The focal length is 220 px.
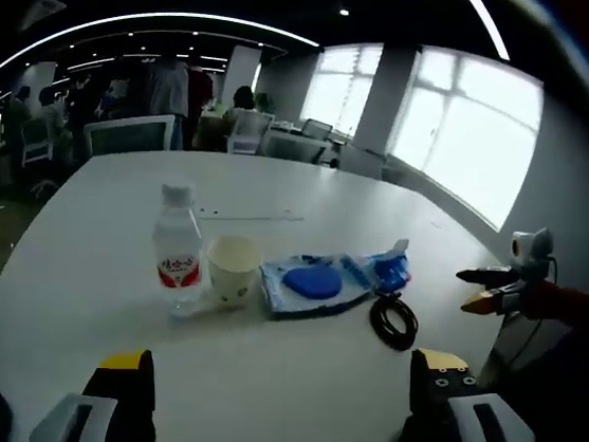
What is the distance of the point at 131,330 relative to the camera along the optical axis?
209mm

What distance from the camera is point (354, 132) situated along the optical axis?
3.41 meters

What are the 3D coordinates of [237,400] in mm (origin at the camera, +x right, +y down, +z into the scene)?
(-63, 194, 183)

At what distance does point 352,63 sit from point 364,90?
753 millimetres

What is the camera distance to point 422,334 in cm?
33.2

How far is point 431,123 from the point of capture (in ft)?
7.40

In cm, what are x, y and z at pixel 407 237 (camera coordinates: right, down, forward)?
(38.7, 4.7, 70.0)

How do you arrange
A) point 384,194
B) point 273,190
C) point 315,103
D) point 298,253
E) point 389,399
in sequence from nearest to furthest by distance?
point 389,399 → point 298,253 → point 273,190 → point 384,194 → point 315,103

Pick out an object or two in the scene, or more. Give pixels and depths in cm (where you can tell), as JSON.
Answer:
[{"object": "flat wipes pack", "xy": [319, 284], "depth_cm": 36.4}, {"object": "blue tissue pack", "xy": [390, 265], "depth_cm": 45.4}, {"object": "table", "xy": [315, 402], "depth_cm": 20.1}, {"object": "water bottle", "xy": [178, 251]}, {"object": "black cable", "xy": [393, 321]}, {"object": "paper cup", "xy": [233, 269], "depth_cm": 27.2}]

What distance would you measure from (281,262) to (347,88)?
4136 mm

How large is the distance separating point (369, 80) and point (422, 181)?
6.652 feet

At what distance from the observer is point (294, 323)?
0.992 ft

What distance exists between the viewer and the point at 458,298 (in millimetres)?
467

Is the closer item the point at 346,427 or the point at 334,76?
the point at 346,427

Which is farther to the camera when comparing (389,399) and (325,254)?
(325,254)

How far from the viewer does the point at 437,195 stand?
85.90 inches

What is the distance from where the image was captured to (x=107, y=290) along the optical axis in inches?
9.54

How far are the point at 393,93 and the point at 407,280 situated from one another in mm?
3215
